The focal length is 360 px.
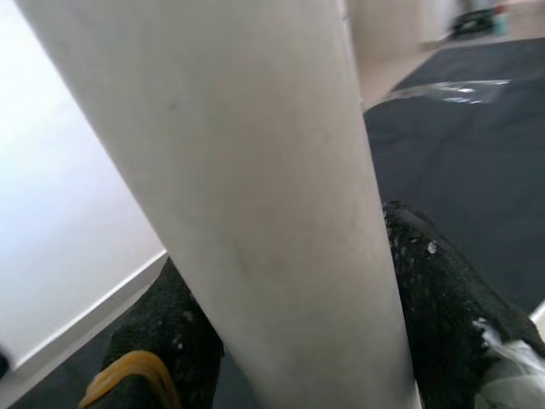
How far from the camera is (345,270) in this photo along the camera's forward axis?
0.05m

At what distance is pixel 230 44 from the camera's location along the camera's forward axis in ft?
0.16

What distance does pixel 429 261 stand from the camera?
0.07 m

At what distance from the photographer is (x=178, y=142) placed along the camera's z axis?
0.05m

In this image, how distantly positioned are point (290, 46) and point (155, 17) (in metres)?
0.02

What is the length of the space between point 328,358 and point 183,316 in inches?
1.01

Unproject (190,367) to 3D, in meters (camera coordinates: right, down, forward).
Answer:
(-0.014, 0.028, 0.061)

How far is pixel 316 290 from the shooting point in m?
0.05

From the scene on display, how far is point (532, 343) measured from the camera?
0.175 ft

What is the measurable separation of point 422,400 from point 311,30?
71 mm

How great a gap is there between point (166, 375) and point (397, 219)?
0.05 metres

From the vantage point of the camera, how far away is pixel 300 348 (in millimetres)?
57

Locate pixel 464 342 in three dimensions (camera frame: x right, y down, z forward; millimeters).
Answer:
(31, 22, 56)

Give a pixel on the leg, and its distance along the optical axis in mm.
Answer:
[272, 198], 53 mm

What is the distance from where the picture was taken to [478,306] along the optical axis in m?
0.06
